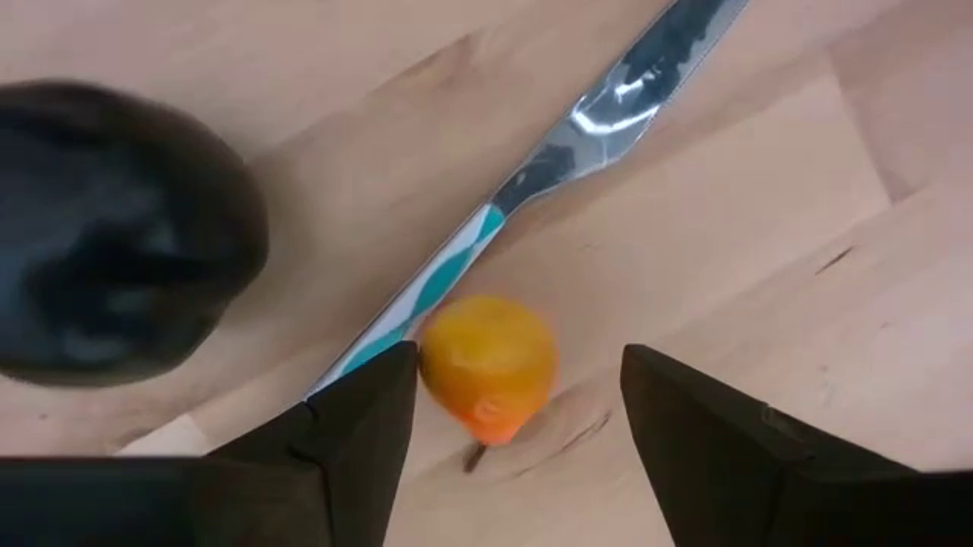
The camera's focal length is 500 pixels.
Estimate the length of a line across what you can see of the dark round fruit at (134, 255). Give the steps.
Physical span ≈ 5.2 cm
Opposite edges: (134, 98), (134, 380)
Apparent span = 380 - 98 = 282 px
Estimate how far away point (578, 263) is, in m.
0.129
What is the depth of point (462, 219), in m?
0.124
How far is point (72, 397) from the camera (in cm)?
12.4
